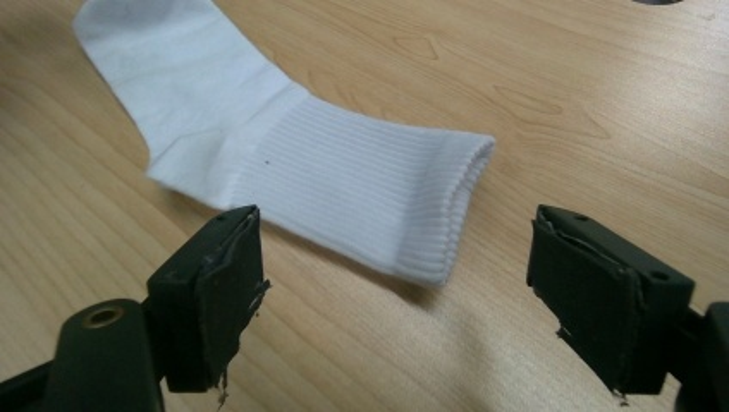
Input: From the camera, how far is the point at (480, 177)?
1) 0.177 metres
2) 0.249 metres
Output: 1)
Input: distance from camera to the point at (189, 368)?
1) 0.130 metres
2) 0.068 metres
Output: 2)
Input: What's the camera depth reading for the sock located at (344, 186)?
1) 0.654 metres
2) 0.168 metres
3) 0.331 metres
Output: 2)
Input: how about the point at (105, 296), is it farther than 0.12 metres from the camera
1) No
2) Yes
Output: 2)
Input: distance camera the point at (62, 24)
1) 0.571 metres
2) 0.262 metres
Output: 2)
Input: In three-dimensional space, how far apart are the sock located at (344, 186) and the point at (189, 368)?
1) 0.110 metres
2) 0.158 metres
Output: 1)
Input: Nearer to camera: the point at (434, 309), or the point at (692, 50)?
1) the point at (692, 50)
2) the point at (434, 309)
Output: 2)
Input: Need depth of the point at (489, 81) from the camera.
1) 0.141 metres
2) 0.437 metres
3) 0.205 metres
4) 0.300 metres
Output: 3)
